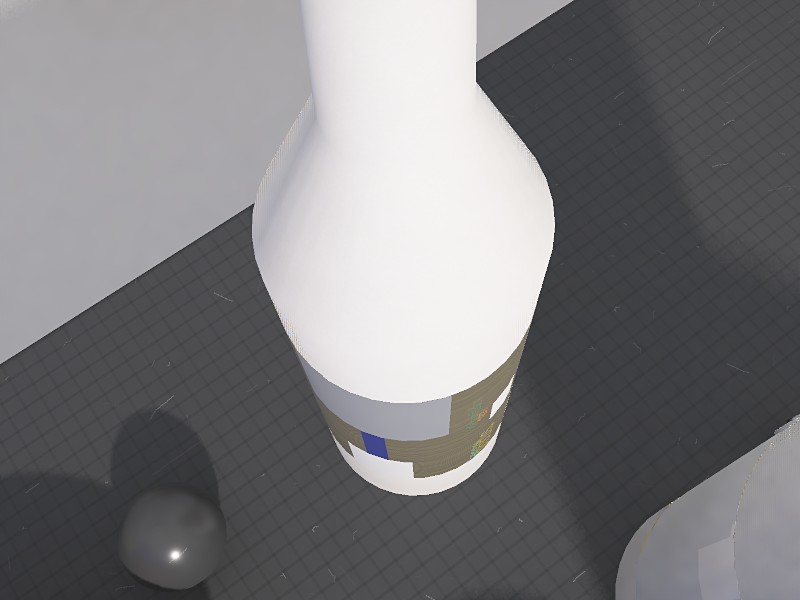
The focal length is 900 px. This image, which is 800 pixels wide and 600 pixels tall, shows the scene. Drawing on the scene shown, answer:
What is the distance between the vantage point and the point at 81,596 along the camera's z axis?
0.373 m

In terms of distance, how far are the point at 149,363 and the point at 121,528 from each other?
8.6 centimetres

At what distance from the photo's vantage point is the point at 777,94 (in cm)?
45.2

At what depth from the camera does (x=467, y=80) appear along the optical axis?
160 mm

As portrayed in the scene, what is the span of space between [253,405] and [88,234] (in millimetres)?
809

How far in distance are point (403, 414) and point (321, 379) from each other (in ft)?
0.083

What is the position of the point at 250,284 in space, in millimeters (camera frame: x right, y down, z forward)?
(-70, -7, 423)

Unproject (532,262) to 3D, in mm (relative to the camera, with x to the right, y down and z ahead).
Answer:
(31, -9, 211)

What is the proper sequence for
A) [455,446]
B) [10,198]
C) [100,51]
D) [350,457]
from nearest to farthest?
1. [455,446]
2. [350,457]
3. [10,198]
4. [100,51]

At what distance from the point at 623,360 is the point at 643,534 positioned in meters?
0.085

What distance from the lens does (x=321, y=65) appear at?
151 millimetres

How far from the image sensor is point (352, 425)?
28.8 cm

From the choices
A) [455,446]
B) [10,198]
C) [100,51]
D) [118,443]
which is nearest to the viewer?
[455,446]

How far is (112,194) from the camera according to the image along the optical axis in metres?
1.149

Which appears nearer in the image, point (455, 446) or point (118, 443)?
point (455, 446)

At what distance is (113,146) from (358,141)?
1.090m

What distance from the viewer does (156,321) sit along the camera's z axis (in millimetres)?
417

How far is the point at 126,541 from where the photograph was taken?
34.3cm

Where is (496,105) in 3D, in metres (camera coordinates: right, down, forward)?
(0.049, -0.099, 0.455)

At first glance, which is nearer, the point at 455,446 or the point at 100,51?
the point at 455,446

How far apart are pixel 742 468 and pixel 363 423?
0.360ft

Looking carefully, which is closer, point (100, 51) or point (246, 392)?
point (246, 392)

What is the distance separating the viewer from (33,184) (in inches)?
45.62
